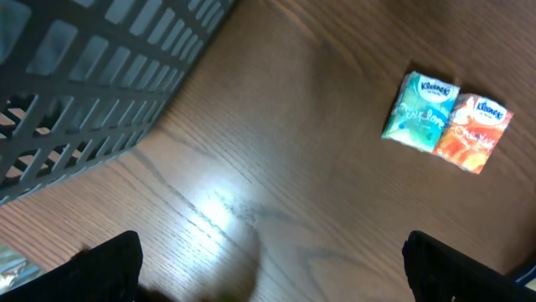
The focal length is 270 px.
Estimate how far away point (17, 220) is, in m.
0.36
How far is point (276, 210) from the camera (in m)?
0.33
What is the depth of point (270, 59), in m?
0.32
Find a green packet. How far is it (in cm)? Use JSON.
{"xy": [427, 96], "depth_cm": 28.1}
